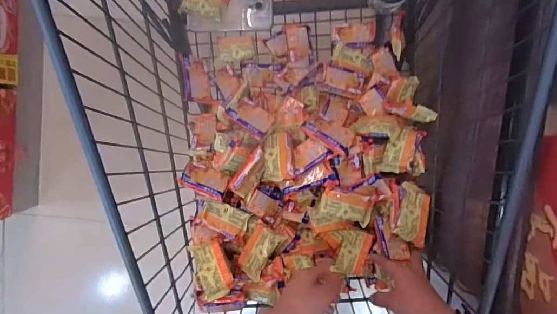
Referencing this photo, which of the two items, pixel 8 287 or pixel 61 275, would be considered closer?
pixel 8 287

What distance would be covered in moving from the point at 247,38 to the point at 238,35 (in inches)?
1.35

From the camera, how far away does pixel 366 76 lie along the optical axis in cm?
59.9

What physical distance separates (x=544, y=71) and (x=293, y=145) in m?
0.321

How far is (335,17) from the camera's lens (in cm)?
62.9

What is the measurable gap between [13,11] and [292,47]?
780mm

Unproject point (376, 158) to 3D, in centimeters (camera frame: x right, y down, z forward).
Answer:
(14.5, 0.2, 53.8)

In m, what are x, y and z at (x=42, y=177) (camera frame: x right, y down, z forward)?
(-0.713, 0.061, 1.100)

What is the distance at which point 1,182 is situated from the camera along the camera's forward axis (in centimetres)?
94.8

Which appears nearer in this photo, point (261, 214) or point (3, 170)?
point (261, 214)

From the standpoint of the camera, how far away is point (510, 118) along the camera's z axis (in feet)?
1.236

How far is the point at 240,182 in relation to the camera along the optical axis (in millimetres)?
528

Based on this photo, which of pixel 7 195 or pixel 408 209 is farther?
pixel 7 195

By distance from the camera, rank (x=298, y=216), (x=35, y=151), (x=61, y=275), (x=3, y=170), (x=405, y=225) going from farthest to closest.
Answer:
(x=61, y=275)
(x=35, y=151)
(x=3, y=170)
(x=298, y=216)
(x=405, y=225)

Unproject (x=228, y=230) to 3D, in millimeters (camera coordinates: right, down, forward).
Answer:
(-73, 108, 533)

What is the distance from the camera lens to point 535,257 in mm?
348

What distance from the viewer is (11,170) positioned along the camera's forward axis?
38.64 inches

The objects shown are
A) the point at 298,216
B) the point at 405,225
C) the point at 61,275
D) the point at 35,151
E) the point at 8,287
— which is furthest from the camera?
the point at 61,275

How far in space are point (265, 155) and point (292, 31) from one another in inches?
8.39

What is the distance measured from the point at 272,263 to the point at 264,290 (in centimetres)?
4.0

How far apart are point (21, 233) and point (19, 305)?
318 millimetres

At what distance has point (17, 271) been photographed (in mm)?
1181

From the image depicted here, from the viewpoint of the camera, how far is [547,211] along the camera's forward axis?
0.336 metres
